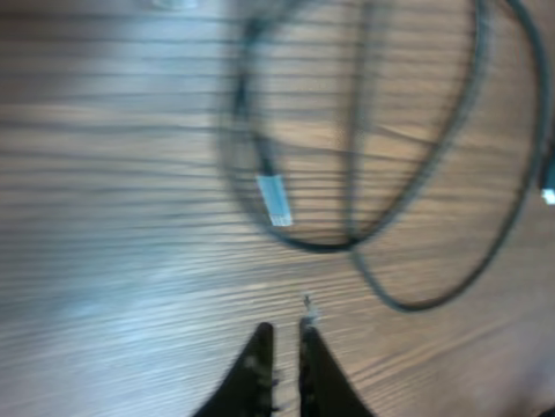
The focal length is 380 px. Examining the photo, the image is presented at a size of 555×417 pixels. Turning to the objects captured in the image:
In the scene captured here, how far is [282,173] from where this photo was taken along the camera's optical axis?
0.548 feet

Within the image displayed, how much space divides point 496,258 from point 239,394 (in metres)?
0.273

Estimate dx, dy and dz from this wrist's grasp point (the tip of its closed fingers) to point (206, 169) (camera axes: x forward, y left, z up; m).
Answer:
(0.057, 0.031, 0.050)

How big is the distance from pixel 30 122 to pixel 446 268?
24.3 centimetres

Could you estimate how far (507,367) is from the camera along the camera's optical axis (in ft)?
1.211

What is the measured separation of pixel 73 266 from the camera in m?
0.147

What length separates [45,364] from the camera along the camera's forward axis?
15.9 cm

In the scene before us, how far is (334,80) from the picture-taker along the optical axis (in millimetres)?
159

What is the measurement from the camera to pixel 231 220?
6.56 inches

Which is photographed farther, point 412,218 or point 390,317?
point 390,317

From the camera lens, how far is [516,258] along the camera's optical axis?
285 mm

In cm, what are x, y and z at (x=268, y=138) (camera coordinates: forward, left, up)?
(15.7, 0.3, 2.9)

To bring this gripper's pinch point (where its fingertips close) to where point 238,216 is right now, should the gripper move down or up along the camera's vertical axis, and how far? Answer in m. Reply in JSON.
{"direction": "up", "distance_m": 0.031}

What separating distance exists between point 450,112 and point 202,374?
7.46 inches

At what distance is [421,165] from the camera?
0.200 metres

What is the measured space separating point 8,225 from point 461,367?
35.1 centimetres

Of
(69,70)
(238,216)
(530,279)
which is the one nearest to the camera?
(69,70)

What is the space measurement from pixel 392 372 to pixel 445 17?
239 mm

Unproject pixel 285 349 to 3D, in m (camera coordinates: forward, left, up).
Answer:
(0.218, -0.005, -0.082)

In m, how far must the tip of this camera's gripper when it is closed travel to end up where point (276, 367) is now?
0.141

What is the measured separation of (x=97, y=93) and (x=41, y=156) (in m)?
0.028

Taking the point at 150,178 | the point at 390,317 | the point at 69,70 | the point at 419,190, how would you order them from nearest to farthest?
the point at 69,70 < the point at 150,178 < the point at 419,190 < the point at 390,317

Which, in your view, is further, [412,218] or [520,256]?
[520,256]

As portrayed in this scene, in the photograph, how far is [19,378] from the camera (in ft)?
0.516

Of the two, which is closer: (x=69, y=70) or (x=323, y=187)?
(x=69, y=70)

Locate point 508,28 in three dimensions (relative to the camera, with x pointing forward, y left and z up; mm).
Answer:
(185, -117, 91)

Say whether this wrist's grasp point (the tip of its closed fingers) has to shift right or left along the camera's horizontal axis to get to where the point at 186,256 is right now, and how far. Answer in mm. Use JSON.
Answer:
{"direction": "left", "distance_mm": 42}
